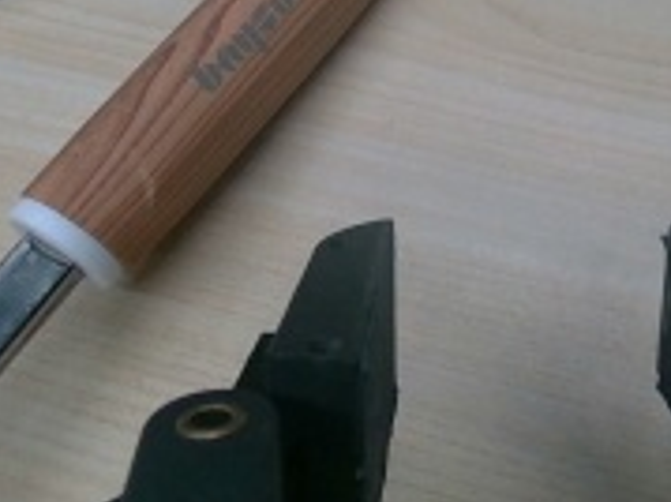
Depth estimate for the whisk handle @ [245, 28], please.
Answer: 0.150 metres
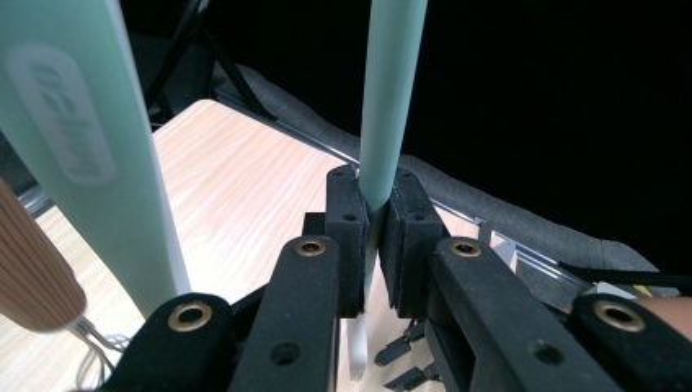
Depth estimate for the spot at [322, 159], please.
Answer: 0.603 metres
